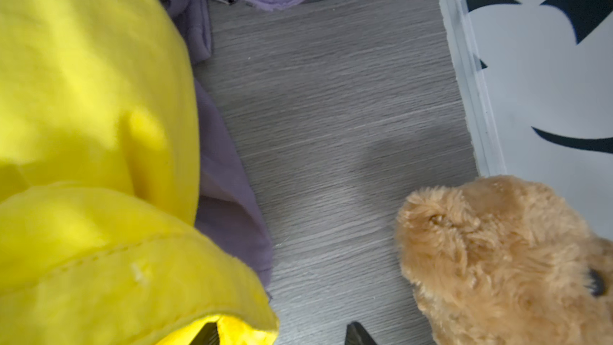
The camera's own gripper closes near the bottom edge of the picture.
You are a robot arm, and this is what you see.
Laterally, the brown teddy bear located at (513, 295) lies away from the gripper tips by 11 cm right.
The picture puts the brown teddy bear located at (513, 295) at a depth of 12 cm.
